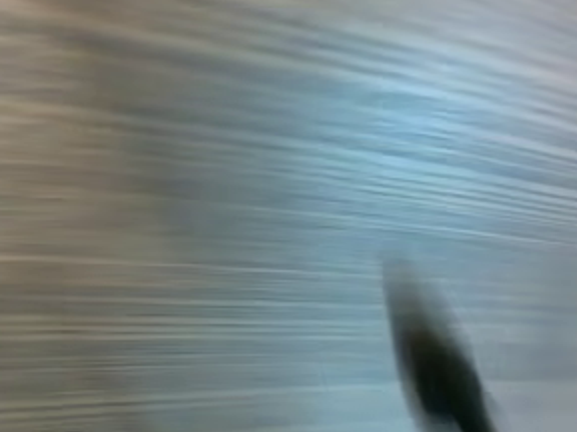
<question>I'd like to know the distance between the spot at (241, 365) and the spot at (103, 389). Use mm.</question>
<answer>35 mm.</answer>
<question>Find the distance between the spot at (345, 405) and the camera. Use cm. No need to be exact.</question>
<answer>18 cm.</answer>
